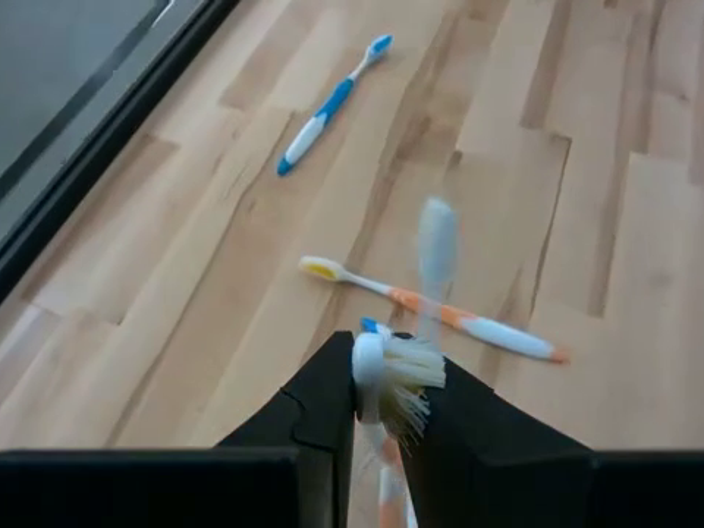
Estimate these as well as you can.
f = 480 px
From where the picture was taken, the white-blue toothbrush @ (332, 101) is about 41.6 centimetres away.
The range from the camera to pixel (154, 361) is 31.4 centimetres.
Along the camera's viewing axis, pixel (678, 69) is 43.1 centimetres out.
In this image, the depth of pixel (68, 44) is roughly 183.3 centimetres.
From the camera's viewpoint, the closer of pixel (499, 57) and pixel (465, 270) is pixel (465, 270).
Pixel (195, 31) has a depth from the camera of 46.2 centimetres.
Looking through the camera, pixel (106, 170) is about 39.6 centimetres away.
